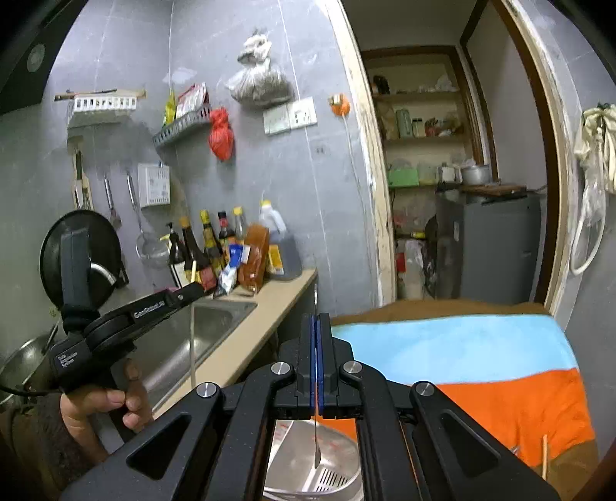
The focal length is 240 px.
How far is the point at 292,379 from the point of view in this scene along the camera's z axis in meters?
0.077

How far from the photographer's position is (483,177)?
99.8 centimetres

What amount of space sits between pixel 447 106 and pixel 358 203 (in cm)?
165.1

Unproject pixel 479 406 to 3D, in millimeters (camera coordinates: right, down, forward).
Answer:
(227, 195, 210)

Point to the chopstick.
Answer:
(191, 347)

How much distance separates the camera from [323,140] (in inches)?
24.84

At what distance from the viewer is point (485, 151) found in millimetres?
1271

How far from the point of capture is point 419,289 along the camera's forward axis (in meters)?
1.579

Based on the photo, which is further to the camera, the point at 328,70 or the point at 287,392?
the point at 328,70

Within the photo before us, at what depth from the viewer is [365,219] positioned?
0.682 metres

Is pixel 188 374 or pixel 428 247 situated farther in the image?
pixel 428 247

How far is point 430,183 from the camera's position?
5.212ft

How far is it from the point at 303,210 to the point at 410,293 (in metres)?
1.200

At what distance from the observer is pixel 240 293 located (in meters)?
0.709

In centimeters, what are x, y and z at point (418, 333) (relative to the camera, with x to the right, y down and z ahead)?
(19.5, 13.0, 37.9)

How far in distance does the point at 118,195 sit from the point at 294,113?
0.646 metres

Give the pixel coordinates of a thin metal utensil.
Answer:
(316, 436)

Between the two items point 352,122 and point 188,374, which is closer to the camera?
point 188,374

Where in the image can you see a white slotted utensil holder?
[331,466]

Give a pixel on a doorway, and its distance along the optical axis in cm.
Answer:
(443, 174), 150.2 cm

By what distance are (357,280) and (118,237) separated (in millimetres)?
826
